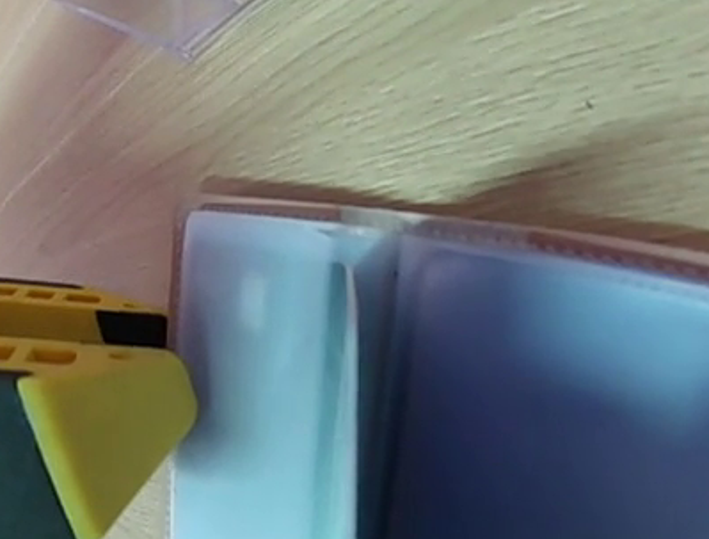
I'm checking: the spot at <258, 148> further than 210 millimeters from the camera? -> nope
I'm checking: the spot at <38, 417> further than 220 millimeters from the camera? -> nope
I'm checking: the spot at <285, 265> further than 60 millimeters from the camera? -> yep
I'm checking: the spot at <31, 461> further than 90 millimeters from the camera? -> yep
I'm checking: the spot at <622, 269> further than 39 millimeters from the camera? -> yep
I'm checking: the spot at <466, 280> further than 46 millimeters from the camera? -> yep
